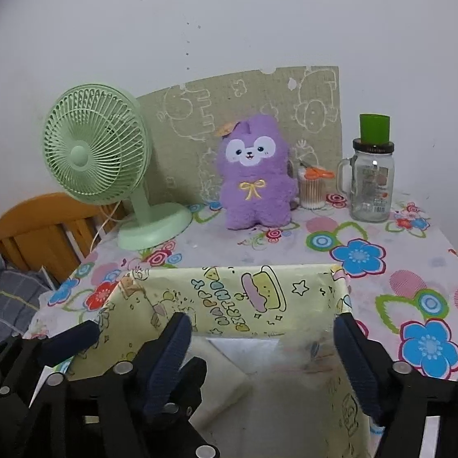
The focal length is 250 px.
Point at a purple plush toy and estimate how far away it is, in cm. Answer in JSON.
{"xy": [258, 190], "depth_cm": 41.6}
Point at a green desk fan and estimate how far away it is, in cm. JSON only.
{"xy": [96, 136], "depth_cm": 28.3}
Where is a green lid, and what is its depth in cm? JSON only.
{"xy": [374, 127], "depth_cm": 33.4}
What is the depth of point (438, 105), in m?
0.39
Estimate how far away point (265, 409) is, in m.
0.18
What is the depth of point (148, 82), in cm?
41.9
